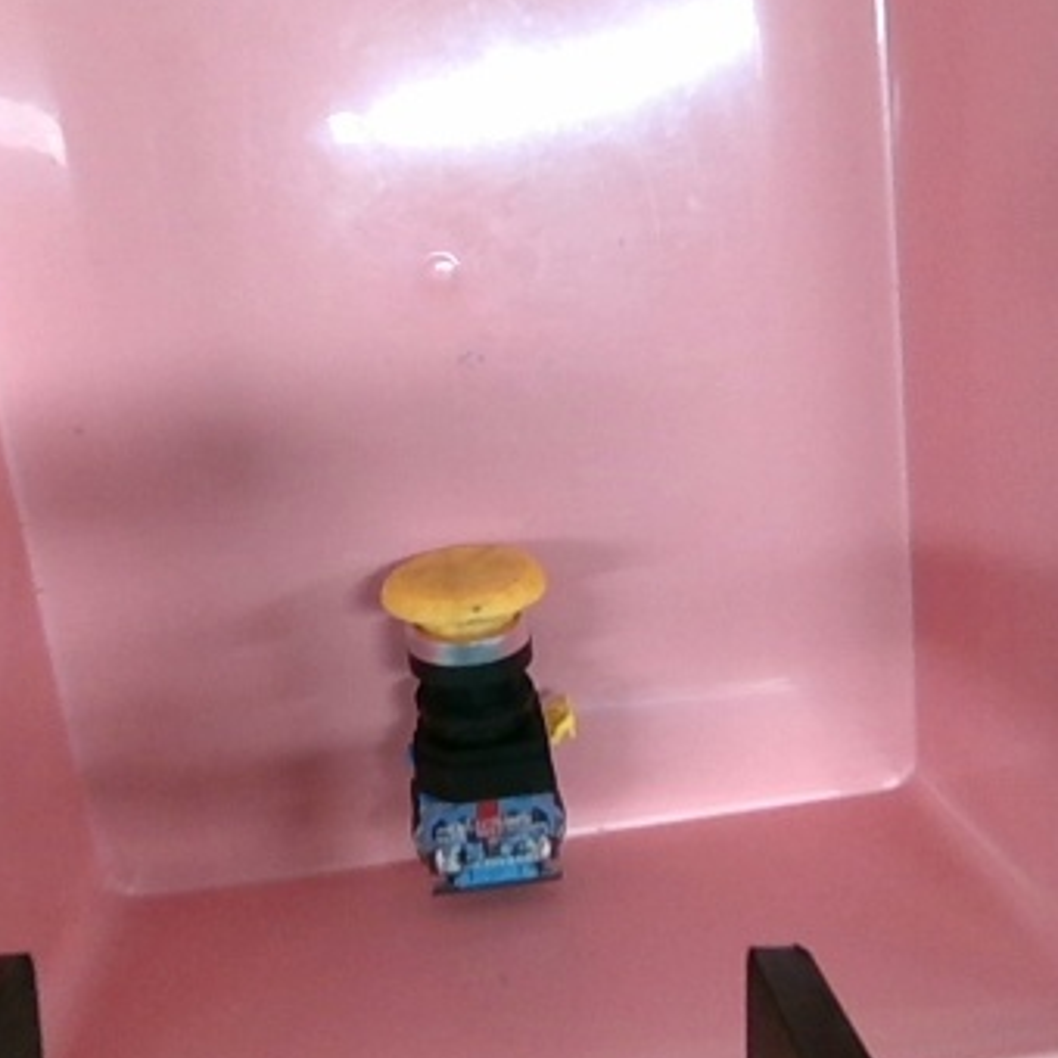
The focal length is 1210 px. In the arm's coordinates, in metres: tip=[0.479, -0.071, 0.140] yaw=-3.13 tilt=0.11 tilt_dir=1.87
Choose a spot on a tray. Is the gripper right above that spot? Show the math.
Tray: pixel (1025, 250)
Going straight down, the gripper lands at: (404, 671)
Error right in the picture: about 0.124 m
Error up in the picture: about 0.096 m
Picture right, in the arm's axes = (cos(yaw), sin(yaw)) = (cos(-3.13), sin(-3.13)) = (-1.000, -0.012)
Picture up, in the arm's axes = (-sin(yaw), cos(yaw)) = (0.012, -1.000)
Move = error right * picture right + error up * picture up = 0.124 * (-1.000, -0.012) + 0.096 * (0.012, -1.000) = (-0.123, -0.097) m
Target = tip + move = (0.479, -0.071) + (-0.123, -0.097) = (0.356, -0.168) m
Length of the move = sqrt((-0.123)^2 + (-0.097)^2) = 0.157 m
Lined up (within 0.02 m)? 0.157 >= 0.02, so no
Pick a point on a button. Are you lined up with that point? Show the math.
Button: pixel (474, 717)
Going straight down, the gripper lands at: (404, 671)
Error right in the picture: about 0.016 m
Error up in the picture: about -0.008 m
Picture right, in the arm's axes = (cos(yaw), sin(yaw)) = (cos(-3.13), sin(-3.13)) = (-1.000, -0.012)
Picture up, in the arm's axes = (-sin(yaw), cos(yaw)) = (0.012, -1.000)
Move = error right * picture right + error up * picture up = 0.016 * (-1.000, -0.012) + (-0.008) * (0.012, -1.000) = (-0.016, 0.008) m
Target = tip + move = (0.479, -0.071) + (-0.016, 0.008) = (0.463, -0.063) m
Length of the move = sqrt((-0.016)^2 + 0.008^2) = 0.018 m
Lined up (within 0.02 m)? 0.018 < 0.02, so yes
